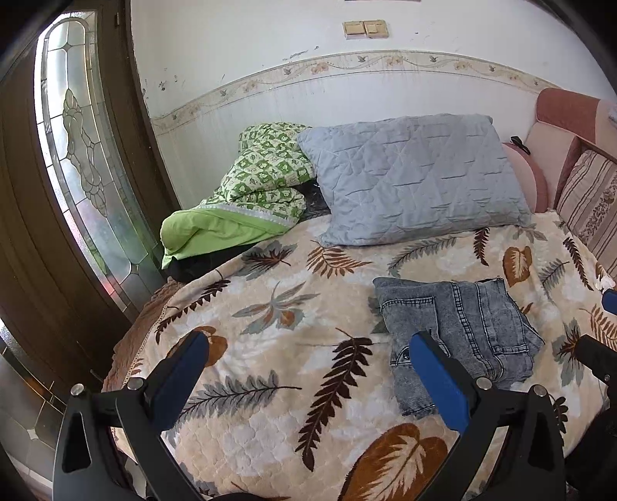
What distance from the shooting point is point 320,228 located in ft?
2.168

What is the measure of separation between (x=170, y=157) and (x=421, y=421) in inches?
53.16

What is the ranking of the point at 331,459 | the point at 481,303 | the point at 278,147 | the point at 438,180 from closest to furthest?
the point at 331,459 → the point at 481,303 → the point at 438,180 → the point at 278,147

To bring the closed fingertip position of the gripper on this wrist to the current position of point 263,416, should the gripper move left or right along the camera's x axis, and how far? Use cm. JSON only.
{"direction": "left", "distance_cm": 6.2}

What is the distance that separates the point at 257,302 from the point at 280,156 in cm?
45.7

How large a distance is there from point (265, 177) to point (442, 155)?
0.508m

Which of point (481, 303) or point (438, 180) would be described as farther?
point (438, 180)

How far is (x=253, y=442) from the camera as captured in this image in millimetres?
247

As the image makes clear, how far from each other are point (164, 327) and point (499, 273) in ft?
2.498

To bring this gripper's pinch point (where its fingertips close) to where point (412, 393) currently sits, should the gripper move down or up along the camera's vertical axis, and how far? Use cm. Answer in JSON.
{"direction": "down", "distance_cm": 12.9}

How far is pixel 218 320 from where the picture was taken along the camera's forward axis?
0.459 meters

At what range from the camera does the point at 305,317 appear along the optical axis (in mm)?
422

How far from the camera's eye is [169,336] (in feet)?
1.405

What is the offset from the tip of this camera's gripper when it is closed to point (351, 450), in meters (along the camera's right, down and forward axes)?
(0.055, 0.196, 0.092)

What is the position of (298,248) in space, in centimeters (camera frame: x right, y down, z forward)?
(-2.4, -4.4, 62.7)

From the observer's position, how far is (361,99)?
0.748m

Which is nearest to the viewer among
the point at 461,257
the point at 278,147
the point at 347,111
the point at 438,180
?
the point at 461,257

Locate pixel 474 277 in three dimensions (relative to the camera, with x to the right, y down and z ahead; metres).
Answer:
(0.361, 0.027, 0.417)

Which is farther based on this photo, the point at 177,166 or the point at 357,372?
the point at 177,166

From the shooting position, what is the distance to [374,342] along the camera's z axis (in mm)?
356

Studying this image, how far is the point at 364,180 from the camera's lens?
564mm

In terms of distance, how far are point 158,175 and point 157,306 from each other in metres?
0.767

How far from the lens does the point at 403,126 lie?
547mm

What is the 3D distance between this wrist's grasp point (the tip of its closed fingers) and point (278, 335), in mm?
273

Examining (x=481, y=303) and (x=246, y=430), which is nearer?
(x=246, y=430)

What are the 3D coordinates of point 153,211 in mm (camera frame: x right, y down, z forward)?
(-722, -250, 923)

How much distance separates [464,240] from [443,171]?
7.48 inches
